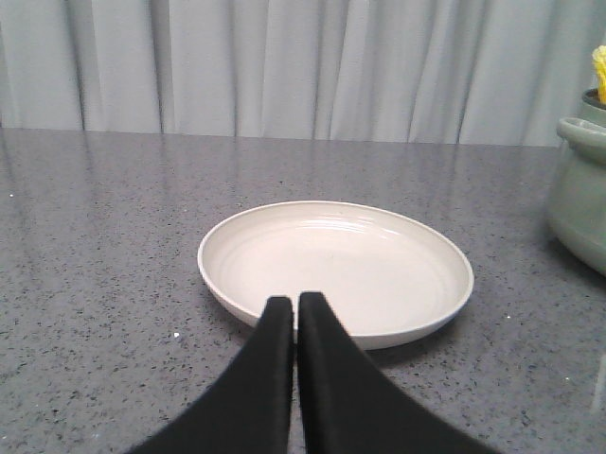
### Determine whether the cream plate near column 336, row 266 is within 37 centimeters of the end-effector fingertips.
yes

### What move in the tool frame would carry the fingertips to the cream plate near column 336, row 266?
3.9 centimeters to the right, 11.1 centimeters down, 23.2 centimeters forward

